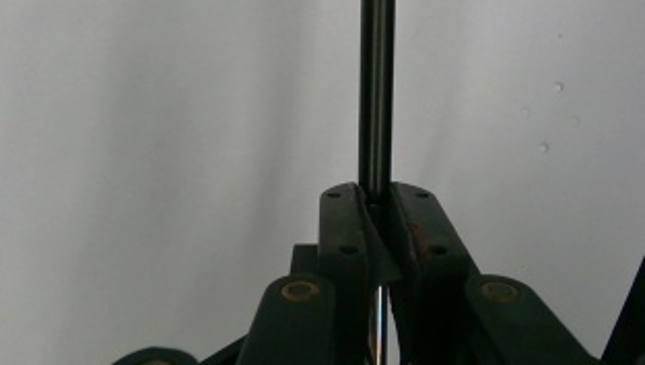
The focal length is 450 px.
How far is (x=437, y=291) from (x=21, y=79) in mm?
164

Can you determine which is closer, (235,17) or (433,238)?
(433,238)

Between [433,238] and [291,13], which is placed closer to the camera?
[433,238]

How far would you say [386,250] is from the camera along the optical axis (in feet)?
0.297

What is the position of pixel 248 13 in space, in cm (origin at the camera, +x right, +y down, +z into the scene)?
(-2.6, -5.9, 16.0)

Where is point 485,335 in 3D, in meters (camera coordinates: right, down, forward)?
(0.023, 0.022, 0.063)

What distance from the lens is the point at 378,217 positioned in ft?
0.348

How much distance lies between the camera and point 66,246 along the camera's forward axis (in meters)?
0.172

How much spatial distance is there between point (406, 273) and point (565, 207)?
0.390 feet

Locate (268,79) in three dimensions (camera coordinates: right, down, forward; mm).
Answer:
(-19, -37, 164)

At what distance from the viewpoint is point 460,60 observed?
0.164 metres

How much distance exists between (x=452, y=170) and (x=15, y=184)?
0.164 m

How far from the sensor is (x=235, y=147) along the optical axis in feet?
0.549

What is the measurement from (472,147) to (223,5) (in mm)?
104

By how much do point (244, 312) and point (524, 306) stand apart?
0.130 m

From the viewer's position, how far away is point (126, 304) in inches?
6.92

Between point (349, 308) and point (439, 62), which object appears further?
point (439, 62)

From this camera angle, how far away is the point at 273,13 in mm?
161

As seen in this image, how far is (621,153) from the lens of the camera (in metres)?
0.169

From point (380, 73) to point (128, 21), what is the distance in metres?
0.108

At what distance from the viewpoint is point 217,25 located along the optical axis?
6.33 inches
